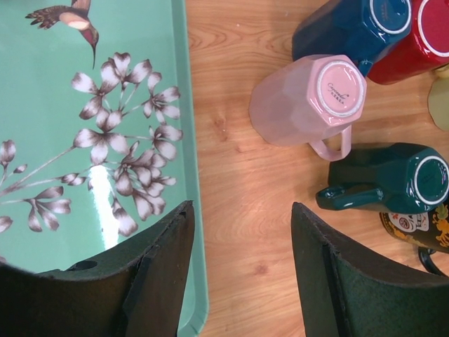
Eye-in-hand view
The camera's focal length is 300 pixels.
If this image had been mistakenly mirrored left-to-right, on which side of the pink mug at (308,98) would the teal mug at (391,177) appear, right or left? left
Which half of the picture would contain the teal mug at (391,177), right or left, after a flip that keeps the top and bottom edges where they are? left
When the pink mug at (308,98) is pulled away from the red mug at (426,50), which side of the pink mug at (308,98) goes first, left or right? left
